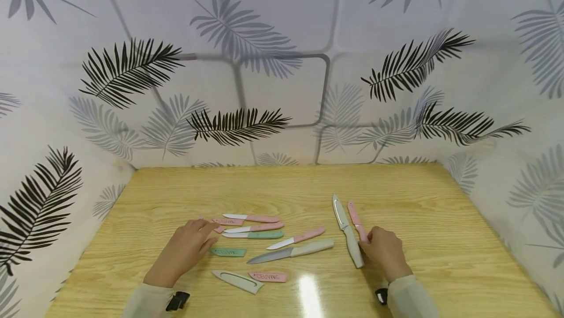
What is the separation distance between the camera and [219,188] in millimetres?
676

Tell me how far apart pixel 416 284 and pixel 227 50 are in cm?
57.2

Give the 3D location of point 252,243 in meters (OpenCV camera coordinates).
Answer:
(-0.069, 0.223, 0.545)

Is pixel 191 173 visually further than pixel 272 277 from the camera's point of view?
Yes

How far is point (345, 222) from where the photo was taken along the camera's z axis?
0.582 meters

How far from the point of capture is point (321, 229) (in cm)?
56.7

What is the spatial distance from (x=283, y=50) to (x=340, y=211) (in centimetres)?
44.9

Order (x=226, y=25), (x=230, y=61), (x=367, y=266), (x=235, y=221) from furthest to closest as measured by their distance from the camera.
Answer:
(x=235, y=221)
(x=367, y=266)
(x=230, y=61)
(x=226, y=25)

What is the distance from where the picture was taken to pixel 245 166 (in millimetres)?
742

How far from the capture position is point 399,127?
0.573 metres

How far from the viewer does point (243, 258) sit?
1.713 ft

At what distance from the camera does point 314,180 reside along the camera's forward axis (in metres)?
0.698

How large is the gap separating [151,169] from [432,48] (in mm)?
823

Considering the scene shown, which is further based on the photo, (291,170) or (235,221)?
(291,170)

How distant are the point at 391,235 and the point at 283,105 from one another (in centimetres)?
39.2

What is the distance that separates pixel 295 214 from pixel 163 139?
42.1cm

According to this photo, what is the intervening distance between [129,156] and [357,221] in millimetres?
675

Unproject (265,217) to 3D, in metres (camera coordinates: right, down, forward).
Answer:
(-0.041, 0.168, 0.595)

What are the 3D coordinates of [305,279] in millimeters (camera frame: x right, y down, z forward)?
(52, 282, 484)

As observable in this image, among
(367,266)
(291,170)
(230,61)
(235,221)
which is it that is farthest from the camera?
(291,170)

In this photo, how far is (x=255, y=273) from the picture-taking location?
1.626ft

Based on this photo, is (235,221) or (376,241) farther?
(235,221)

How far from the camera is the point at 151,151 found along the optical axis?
0.672 meters
